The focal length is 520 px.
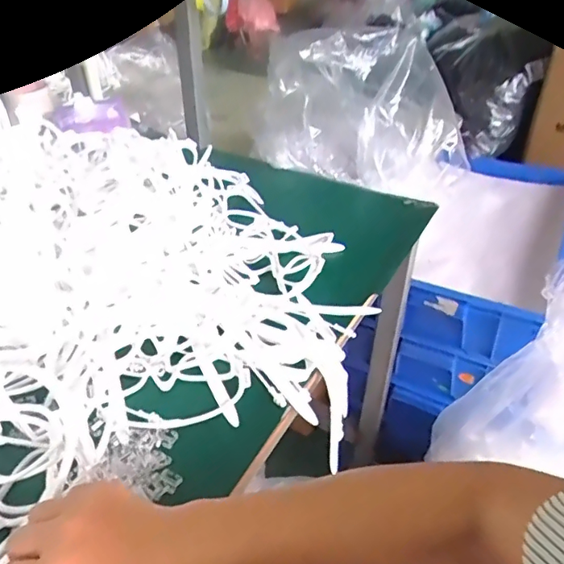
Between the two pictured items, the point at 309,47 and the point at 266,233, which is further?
the point at 309,47

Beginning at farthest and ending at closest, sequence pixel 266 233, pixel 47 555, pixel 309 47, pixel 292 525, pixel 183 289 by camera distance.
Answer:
pixel 309 47, pixel 266 233, pixel 183 289, pixel 292 525, pixel 47 555

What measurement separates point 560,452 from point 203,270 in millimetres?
748

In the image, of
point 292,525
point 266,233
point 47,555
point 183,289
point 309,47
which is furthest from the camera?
point 309,47

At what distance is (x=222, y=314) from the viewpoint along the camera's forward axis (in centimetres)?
59.7

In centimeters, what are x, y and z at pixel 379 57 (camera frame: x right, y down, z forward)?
(17.9, -41.0, 95.2)

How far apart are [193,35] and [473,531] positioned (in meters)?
0.897

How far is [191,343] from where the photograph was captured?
22.40 inches

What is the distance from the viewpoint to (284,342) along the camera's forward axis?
22.26 inches

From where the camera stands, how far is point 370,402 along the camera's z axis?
1.168 meters

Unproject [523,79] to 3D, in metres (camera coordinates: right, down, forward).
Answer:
(0.708, -0.594, 1.530)

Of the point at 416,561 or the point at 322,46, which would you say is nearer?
the point at 416,561

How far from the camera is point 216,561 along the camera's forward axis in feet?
1.091

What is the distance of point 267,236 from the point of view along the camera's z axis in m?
0.703

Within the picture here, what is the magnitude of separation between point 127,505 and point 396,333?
0.785 m

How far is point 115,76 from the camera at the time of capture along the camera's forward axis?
5.112 ft

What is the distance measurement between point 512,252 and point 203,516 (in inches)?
46.68

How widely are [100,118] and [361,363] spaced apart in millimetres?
717

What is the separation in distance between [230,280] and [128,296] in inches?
4.85

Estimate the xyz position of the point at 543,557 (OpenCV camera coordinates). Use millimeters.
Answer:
(137, 145, 274)

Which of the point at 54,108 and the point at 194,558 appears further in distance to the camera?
the point at 54,108

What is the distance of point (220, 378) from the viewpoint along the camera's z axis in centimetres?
53.7

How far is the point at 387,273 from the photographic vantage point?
0.735m
